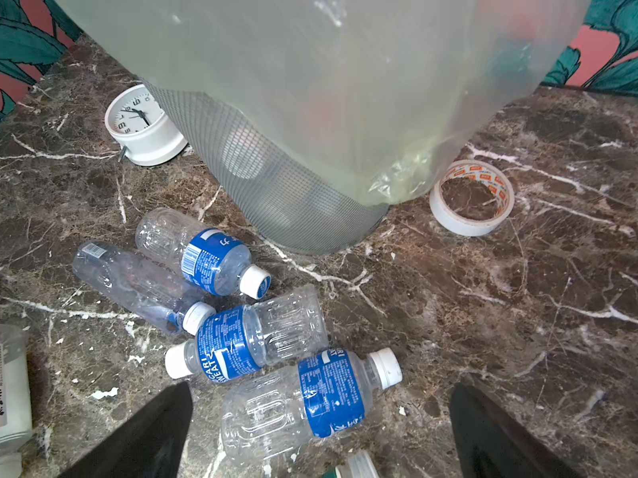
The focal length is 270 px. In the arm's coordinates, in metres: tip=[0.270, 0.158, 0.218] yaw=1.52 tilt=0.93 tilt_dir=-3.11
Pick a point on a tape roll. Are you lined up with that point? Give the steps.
Tape roll: at (474, 170)
Going straight down, the gripper lands at: (335, 393)
Error right in the image ≈ 0.189 m
Error up in the image ≈ 0.241 m
Image right, in the arm's axes = (cos(yaw), sin(yaw)) = (cos(1.52), sin(1.52)) = (0.051, 0.999)
Image up, in the arm's axes = (-sin(yaw), cos(yaw)) = (-0.999, 0.051)
Move = error right × image right + error up × image up = 0.189 × (0.051, 0.999) + 0.241 × (-0.999, 0.051) = (-0.231, 0.201) m
New position = tip + move = (0.270, 0.158) + (-0.231, 0.201) = (0.039, 0.359) m
Distance to move = √((-0.231)² + 0.201²) = 0.306 m
Lined up (within 0.02 m)? 0.306 ≥ 0.02, so no
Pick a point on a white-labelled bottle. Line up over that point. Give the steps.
White-labelled bottle: at (176, 239)
Going straight down, the gripper lands at: (335, 393)
Error right in the image ≈ -0.171 m
Error up in the image ≈ 0.144 m
Image right, in the arm's axes = (cos(yaw), sin(yaw)) = (cos(1.52), sin(1.52)) = (0.051, 0.999)
Image up, in the arm's axes = (-sin(yaw), cos(yaw)) = (-0.999, 0.051)
Move = error right × image right + error up × image up = -0.171 × (0.051, 0.999) + 0.144 × (-0.999, 0.051) = (-0.153, -0.163) m
New position = tip + move = (0.270, 0.158) + (-0.153, -0.163) = (0.117, -0.005) m
Distance to move = √((-0.153)² + (-0.163)²) = 0.224 m
Lined up to begin with (within 0.02 m)? 0.224 ≥ 0.02, so no
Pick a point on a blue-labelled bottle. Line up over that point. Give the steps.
Blue-labelled bottle: at (248, 337)
Going straight down, the gripper lands at: (335, 393)
Error right in the image ≈ -0.079 m
Error up in the image ≈ 0.044 m
Image right, in the arm's axes = (cos(yaw), sin(yaw)) = (cos(1.52), sin(1.52)) = (0.051, 0.999)
Image up, in the arm's axes = (-sin(yaw), cos(yaw)) = (-0.999, 0.051)
Move = error right × image right + error up × image up = -0.079 × (0.051, 0.999) + 0.044 × (-0.999, 0.051) = (-0.048, -0.077) m
New position = tip + move = (0.270, 0.158) + (-0.048, -0.077) = (0.222, 0.081) m
Distance to move = √((-0.048)² + (-0.077)²) = 0.091 m
Lined up to begin with (within 0.02 m)? 0.091 ≥ 0.02, so no
